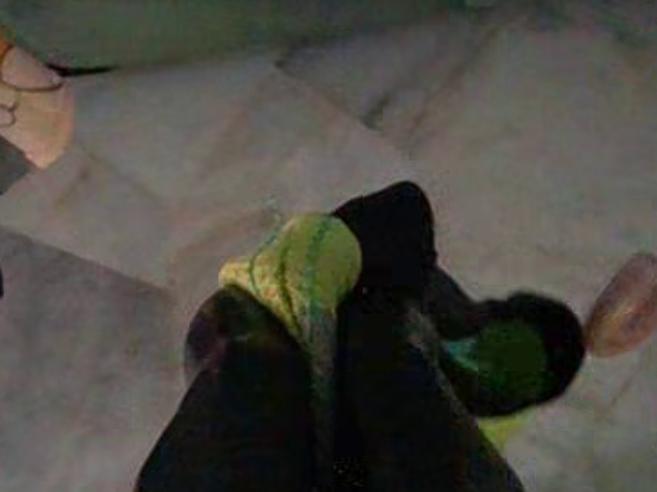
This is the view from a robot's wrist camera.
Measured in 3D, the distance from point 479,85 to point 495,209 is 16.2 cm.
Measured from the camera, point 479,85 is 86.4 cm away.
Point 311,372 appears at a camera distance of 7.3 cm.
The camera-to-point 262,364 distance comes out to 6.9 cm.
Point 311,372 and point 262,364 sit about 0.6 cm from each other.
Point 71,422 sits 77.0 cm from the camera.
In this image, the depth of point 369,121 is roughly 86.0 cm.
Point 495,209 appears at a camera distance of 79.1 cm.
